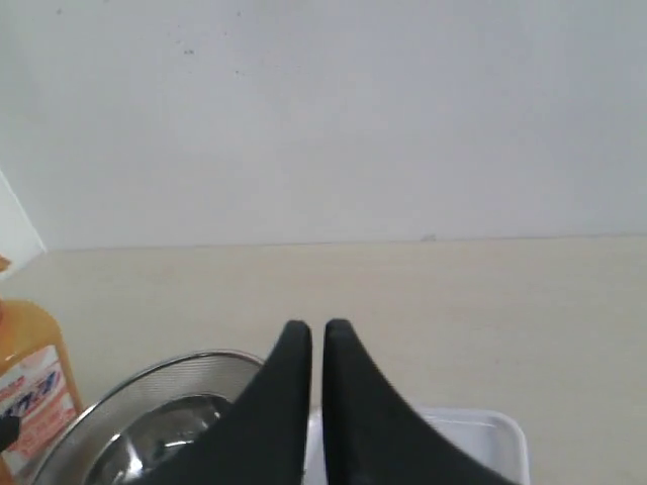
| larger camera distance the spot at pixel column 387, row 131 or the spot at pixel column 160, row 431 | the spot at pixel column 387, row 131 |
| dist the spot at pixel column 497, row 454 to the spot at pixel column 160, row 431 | 28 centimeters |
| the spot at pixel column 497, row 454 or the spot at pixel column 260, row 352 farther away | the spot at pixel column 260, row 352 |
